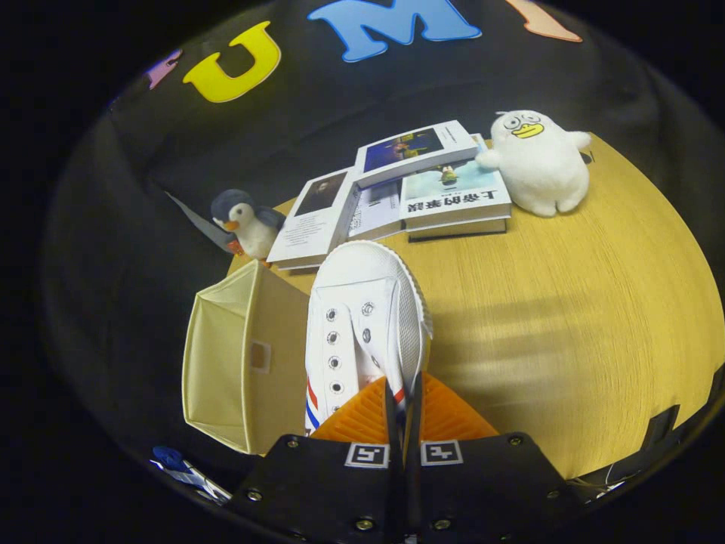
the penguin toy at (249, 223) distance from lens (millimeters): 521
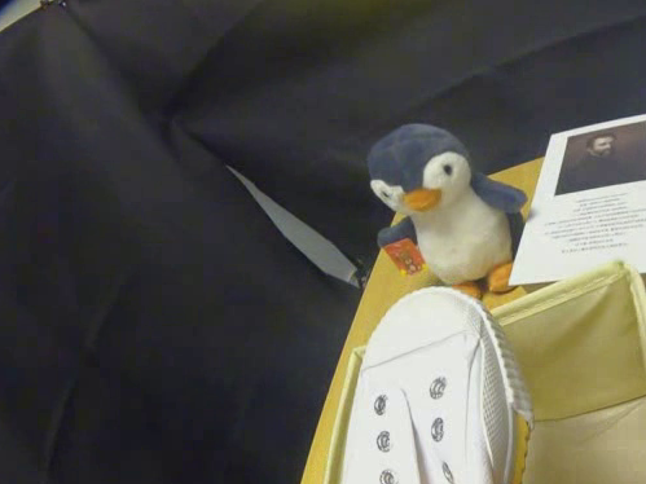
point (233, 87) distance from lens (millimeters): 839
